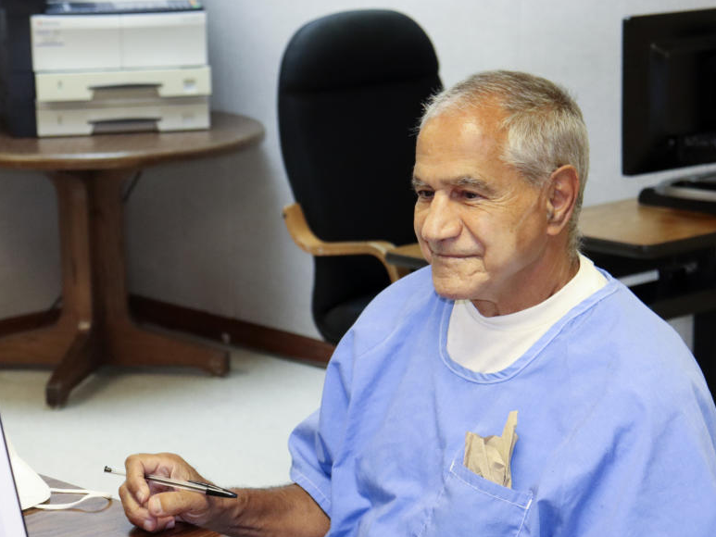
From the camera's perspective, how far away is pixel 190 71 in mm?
3562

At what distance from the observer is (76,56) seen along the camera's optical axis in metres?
3.46

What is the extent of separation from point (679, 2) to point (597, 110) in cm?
34

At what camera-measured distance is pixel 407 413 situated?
1263mm

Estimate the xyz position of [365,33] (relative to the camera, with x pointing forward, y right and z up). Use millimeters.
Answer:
(2854, 18, 561)

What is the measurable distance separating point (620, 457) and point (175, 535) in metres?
0.41

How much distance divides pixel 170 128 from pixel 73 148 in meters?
0.40

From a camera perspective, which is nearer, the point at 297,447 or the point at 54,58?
the point at 297,447

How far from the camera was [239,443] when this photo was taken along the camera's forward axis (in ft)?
10.4

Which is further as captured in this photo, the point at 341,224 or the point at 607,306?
the point at 341,224

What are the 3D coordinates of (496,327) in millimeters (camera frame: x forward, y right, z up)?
(1226, 142, -60)

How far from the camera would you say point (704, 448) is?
1.06 metres

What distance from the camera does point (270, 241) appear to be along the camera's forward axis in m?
3.98

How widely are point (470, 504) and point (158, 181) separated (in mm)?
3339

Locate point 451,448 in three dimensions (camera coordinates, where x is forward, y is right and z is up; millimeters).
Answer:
(1180, 92, -178)

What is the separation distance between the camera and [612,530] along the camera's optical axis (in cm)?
104

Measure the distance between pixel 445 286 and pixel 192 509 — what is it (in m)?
0.33

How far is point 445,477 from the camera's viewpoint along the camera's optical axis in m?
1.16

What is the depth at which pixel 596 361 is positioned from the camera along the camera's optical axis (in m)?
1.12

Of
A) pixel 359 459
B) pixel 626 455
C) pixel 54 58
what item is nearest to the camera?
pixel 626 455

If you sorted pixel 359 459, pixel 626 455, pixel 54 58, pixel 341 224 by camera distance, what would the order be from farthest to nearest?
1. pixel 54 58
2. pixel 341 224
3. pixel 359 459
4. pixel 626 455

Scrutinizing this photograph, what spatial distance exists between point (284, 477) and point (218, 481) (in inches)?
6.5

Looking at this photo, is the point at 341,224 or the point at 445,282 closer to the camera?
the point at 445,282
